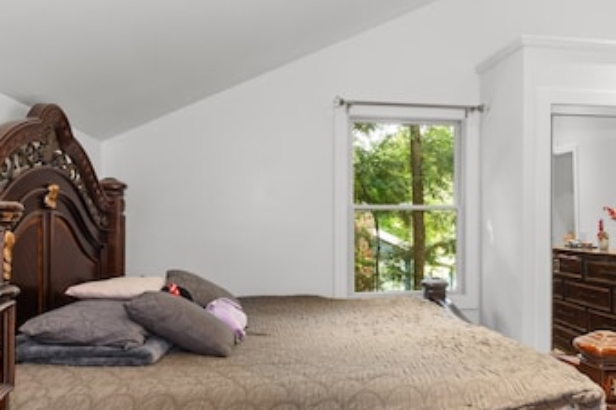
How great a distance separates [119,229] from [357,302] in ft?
4.73

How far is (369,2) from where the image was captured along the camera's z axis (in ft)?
12.1

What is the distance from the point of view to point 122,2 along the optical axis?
2223 mm

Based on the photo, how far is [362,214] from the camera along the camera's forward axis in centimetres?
440

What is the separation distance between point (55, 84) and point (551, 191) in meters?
2.91

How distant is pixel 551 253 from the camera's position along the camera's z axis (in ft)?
12.7

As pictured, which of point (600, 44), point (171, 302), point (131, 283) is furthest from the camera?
point (600, 44)

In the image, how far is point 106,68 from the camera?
2.82m

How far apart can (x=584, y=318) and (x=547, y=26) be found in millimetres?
2190

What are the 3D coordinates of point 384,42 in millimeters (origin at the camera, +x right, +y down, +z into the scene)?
(544, -1124, 4371)

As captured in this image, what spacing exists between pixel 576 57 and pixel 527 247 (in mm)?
1263

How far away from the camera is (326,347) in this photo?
2288 mm

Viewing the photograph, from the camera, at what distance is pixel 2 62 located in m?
2.32

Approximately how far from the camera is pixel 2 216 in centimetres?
116

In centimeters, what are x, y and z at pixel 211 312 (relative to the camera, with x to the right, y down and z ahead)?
(-38, 43, 246)

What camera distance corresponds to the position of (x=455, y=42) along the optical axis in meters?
4.44

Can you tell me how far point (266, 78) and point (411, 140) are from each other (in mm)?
1120

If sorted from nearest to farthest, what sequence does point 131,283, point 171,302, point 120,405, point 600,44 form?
point 120,405
point 171,302
point 131,283
point 600,44

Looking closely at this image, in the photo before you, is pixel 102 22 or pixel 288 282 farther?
pixel 288 282

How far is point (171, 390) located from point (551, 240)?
2961mm

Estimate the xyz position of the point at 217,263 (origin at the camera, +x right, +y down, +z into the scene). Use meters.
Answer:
(-0.60, 0.41, 4.20)

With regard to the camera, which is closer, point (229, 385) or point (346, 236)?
point (229, 385)

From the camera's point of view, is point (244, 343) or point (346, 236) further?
point (346, 236)
